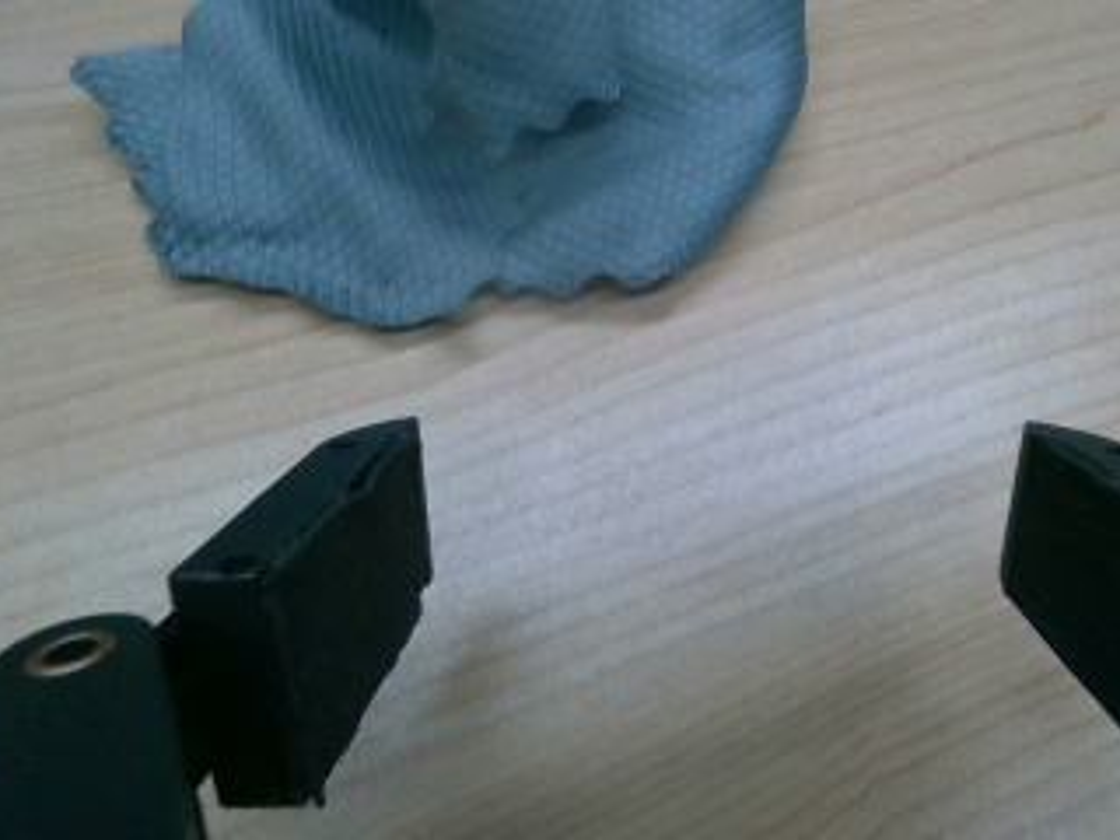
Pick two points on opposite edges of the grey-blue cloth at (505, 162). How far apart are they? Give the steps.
True size ≈ 13.0 cm
Edges: (131, 162), (768, 162)
Apparent size = 768 − 131 = 637 px
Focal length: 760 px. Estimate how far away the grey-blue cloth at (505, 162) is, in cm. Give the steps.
Distance = focal length × true size / apparent size = 760 × 13.0 / 637 = 15.5 cm
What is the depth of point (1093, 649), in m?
0.08
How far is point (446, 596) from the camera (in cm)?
11.6
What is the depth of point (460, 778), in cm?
10.4
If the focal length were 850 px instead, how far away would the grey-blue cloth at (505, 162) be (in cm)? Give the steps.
Distance = focal length × true size / apparent size = 850 × 13.0 / 637 = 17.3 cm
